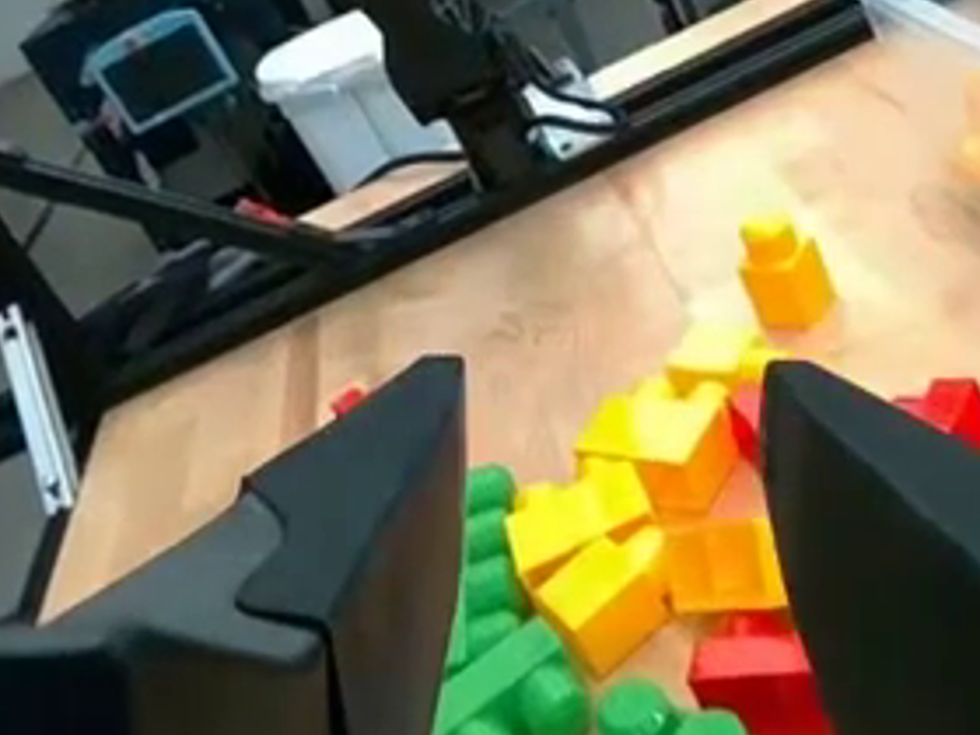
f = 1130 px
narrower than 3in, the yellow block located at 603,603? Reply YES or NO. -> YES
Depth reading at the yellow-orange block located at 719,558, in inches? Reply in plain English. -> It's roughly 17.5in from the lens.
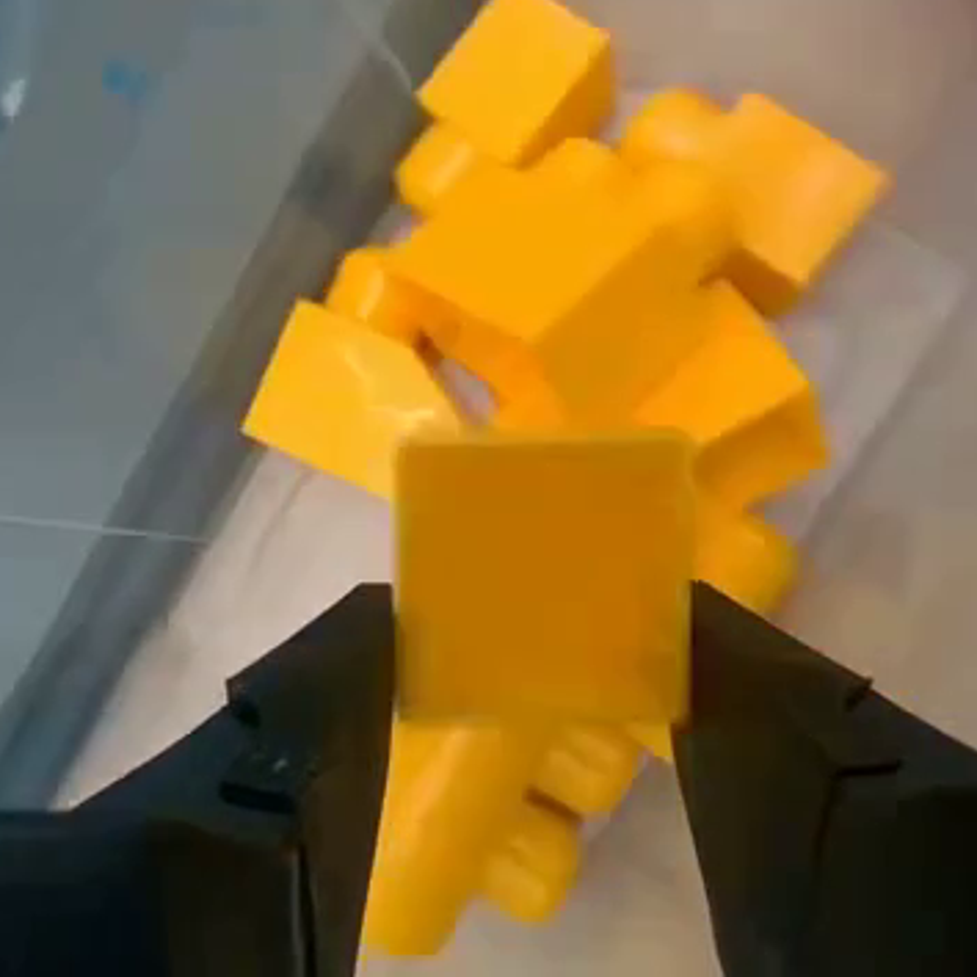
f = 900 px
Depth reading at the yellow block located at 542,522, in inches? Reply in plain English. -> It's roughly 3.6in from the lens.
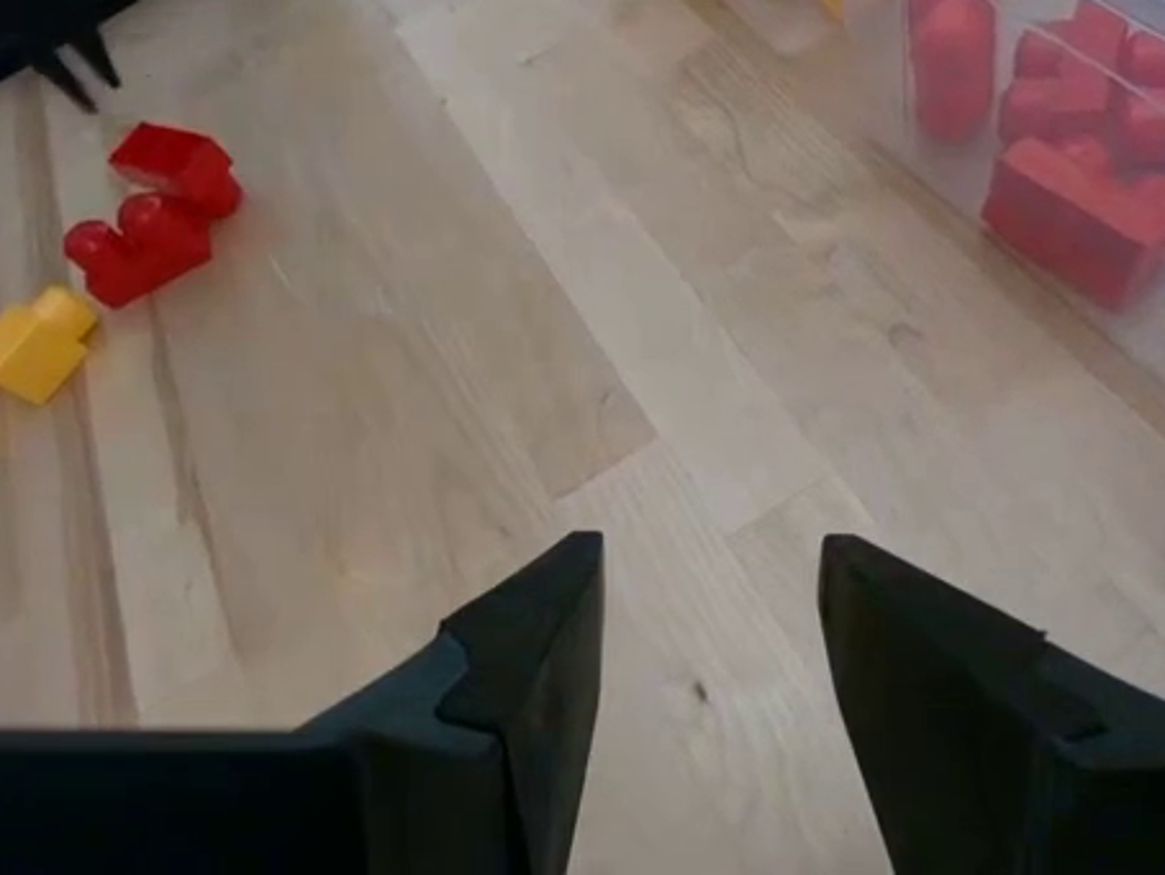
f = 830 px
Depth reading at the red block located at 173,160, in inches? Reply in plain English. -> It's roughly 17.5in from the lens.
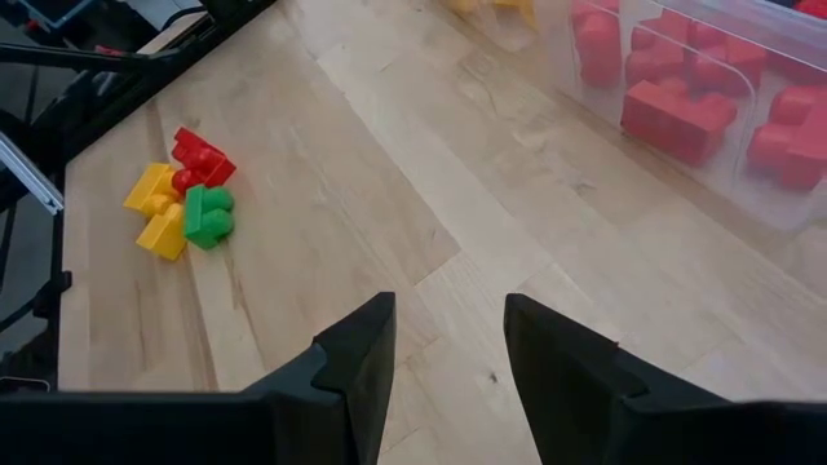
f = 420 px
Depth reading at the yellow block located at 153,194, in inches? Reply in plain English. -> It's roughly 18.5in from the lens.
